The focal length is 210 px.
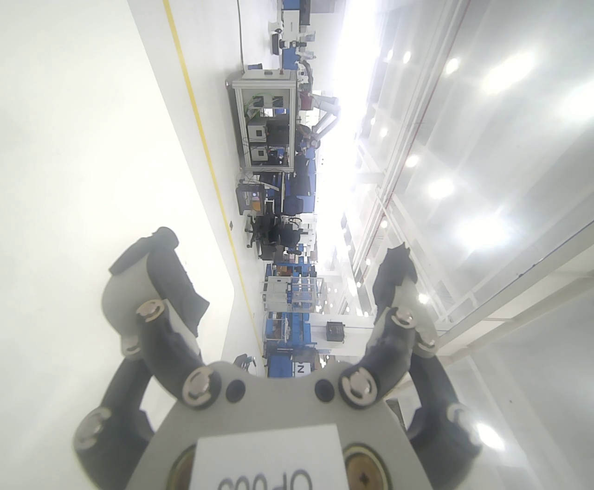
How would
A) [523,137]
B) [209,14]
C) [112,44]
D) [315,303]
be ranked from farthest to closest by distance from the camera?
[315,303] → [523,137] → [209,14] → [112,44]

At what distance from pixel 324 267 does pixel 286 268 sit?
1.421m

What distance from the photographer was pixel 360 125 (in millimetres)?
6440

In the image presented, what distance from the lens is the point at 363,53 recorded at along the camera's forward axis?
570.8cm

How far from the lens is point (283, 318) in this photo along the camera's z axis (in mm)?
6987

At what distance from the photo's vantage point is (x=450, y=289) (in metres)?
4.531

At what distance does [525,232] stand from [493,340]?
82.01 inches

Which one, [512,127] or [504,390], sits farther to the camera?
[504,390]

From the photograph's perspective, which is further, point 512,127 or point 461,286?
point 461,286

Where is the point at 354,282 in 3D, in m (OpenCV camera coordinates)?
(2.516, 1.429, 7.564)

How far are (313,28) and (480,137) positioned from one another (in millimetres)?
4973

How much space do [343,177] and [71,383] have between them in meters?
7.074

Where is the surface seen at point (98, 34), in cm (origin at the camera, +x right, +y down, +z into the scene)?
(-24.9, -27.7, 27.4)

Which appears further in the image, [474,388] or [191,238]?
[474,388]

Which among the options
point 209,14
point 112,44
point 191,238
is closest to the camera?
point 112,44

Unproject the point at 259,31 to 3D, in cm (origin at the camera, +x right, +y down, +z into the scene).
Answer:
(-52.7, -421.4, 411.1)

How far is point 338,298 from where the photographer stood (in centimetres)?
750.0

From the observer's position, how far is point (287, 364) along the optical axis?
647.6 centimetres

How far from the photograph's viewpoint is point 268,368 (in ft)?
21.074

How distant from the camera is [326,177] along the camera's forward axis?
666.2 cm

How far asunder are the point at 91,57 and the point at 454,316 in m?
5.990

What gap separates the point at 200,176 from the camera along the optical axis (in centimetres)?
206.7

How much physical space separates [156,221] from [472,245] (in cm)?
529.0
